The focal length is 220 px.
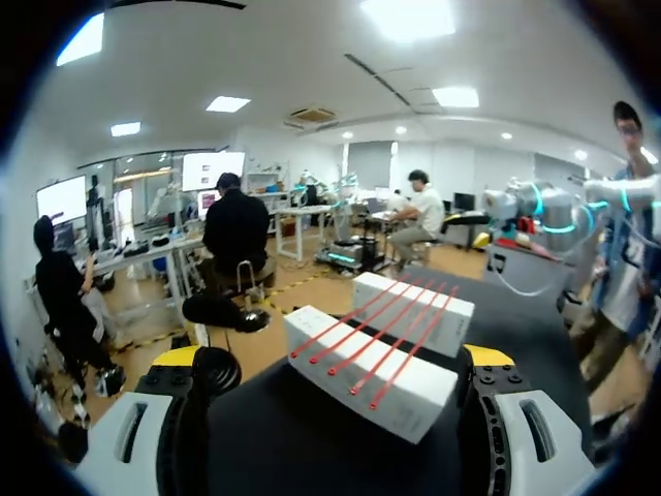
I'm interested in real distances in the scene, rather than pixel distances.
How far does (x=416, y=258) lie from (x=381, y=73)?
238.5 centimetres

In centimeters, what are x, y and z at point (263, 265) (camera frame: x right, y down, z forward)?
(-53.2, 7.0, 157.2)

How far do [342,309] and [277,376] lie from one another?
5.733ft

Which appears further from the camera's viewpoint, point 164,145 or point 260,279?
point 164,145

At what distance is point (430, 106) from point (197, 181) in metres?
3.552

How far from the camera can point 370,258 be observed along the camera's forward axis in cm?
302.8

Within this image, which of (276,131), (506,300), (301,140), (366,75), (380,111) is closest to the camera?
(506,300)

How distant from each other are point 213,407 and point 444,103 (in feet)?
12.764

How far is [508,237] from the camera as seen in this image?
60.20 inches

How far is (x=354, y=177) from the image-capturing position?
3539mm

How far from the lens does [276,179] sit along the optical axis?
15.692 feet

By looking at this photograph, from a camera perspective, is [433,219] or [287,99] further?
[287,99]

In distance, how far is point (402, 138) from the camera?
480.3 centimetres

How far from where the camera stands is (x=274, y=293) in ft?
7.548

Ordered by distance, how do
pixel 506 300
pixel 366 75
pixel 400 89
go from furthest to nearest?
pixel 400 89
pixel 366 75
pixel 506 300

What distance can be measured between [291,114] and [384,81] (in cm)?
204.4

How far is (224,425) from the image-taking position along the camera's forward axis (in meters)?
0.223

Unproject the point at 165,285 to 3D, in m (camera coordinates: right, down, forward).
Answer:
(-2.059, 0.366, 2.055)

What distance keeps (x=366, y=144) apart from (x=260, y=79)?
422.1 cm

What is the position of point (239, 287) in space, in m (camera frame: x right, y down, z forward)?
(-0.689, 0.231, 1.452)

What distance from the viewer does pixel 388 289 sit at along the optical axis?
46.2cm

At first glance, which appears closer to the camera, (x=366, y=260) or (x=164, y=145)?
(x=366, y=260)

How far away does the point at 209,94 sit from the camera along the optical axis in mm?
2119
